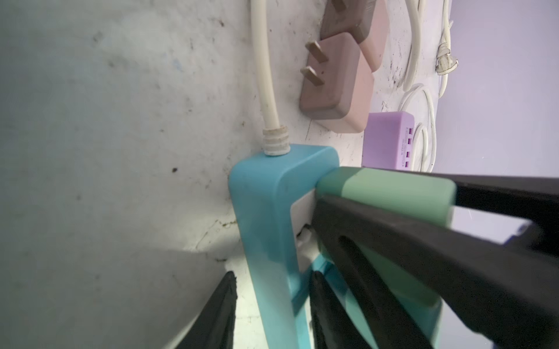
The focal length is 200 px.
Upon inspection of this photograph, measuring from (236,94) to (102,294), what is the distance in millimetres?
86

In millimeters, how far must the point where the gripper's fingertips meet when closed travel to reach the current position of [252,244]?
21

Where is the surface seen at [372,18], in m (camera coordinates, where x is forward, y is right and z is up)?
(0.119, 0.059, 0.087)

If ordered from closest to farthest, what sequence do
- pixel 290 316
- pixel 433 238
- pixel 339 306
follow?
pixel 433 238, pixel 339 306, pixel 290 316

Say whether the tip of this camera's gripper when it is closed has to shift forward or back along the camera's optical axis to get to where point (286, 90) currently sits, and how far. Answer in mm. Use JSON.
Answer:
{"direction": "forward", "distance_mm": 19}

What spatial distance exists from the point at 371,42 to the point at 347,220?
11.1 centimetres

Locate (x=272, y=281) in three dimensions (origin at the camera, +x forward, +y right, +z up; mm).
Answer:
(93, -1, -49)

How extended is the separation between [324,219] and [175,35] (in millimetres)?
87

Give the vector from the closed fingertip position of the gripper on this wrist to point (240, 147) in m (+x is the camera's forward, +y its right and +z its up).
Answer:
(0.002, -0.016, 0.062)

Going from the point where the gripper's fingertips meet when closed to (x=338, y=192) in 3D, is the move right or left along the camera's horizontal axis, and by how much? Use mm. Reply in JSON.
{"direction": "right", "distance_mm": 27}

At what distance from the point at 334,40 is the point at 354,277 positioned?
10.9cm

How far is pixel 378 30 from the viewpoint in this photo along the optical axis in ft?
0.420

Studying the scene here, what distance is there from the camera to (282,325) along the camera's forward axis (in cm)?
10.2

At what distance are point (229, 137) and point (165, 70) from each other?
1.32 inches

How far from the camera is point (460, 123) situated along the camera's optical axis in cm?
48.2

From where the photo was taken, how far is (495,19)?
1.417 ft

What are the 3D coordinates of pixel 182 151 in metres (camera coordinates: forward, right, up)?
(0.078, -0.037, 0.007)

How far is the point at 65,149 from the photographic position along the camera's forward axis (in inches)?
2.20

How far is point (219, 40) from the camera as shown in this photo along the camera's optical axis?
0.270ft

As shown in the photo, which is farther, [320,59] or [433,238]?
[320,59]

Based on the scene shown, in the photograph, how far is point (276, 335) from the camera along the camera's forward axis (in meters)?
0.112

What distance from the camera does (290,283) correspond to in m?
0.085

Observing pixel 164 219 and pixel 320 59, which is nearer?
pixel 164 219

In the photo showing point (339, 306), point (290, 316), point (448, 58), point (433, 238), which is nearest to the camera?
point (433, 238)

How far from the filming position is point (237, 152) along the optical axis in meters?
0.095

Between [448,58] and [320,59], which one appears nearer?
[320,59]

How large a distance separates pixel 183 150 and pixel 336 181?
64mm
